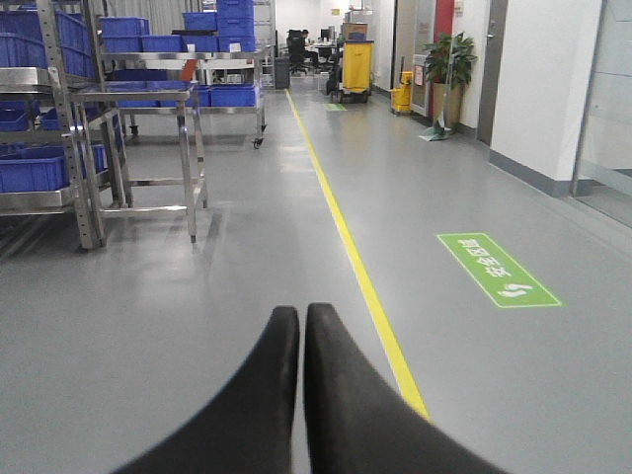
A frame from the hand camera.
What's the as-the-crow-flies distance from the steel table located at [148, 98] to the white wall located at [543, 90], in meters?
=> ~2.50 m.
What's the as-the-crow-flies distance from the surface at [77, 445] to the surface at [179, 259], in meters?
=> ~1.14 m.
What's the as-the-crow-flies distance from the surface at [504, 279] to the surface at [354, 200], in meters?
=> ~1.22 m.
What's the as-the-crow-flies distance from the surface at [203, 241] to the surface at [375, 242], in meters?
=> ~0.89 m.
Is the camera more than 3.4 m away from the steel table located at [148, 98]? Yes or no?
=> No.
